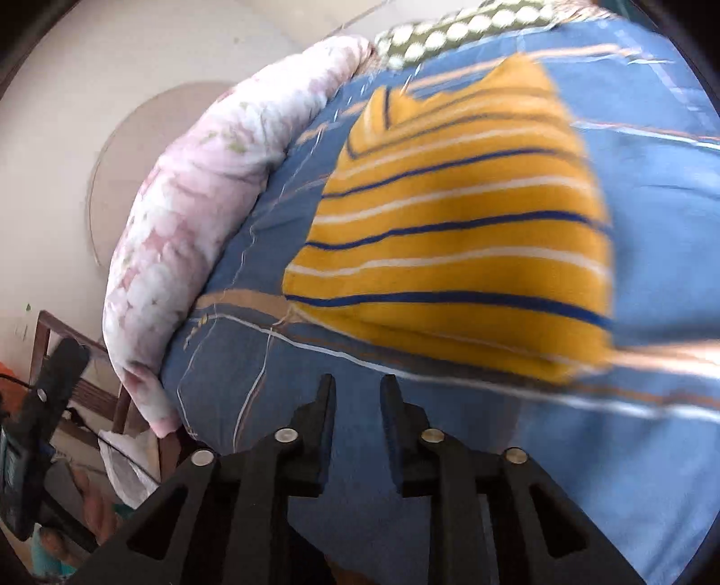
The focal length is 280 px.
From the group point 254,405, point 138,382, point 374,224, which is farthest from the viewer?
point 138,382

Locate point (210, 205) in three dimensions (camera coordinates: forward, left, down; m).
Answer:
(0.424, 0.260, -0.187)

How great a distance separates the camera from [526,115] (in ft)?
0.369

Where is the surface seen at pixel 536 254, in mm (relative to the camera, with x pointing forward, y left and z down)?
(91, -72, -22)

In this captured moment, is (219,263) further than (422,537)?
Yes

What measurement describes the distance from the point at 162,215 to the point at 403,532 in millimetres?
538

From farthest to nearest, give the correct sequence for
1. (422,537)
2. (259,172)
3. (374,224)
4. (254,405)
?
1. (259,172)
2. (254,405)
3. (374,224)
4. (422,537)

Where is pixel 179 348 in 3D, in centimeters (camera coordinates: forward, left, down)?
(41.4, 30.9, 6.8)

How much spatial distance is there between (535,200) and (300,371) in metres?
0.189

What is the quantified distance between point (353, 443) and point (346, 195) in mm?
166

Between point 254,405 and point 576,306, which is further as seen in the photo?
point 254,405

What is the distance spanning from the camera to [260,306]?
0.957ft

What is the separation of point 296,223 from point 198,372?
0.772 ft

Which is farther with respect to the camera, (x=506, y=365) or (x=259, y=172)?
(x=259, y=172)

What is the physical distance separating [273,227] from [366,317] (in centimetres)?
28.3

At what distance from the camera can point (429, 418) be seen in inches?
5.12

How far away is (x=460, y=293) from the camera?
113 mm

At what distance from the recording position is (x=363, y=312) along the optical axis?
161mm

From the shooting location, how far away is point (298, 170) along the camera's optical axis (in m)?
0.447

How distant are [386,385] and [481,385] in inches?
1.96

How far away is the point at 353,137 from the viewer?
22.0cm

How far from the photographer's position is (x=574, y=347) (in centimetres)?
7.9

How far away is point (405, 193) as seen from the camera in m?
0.153
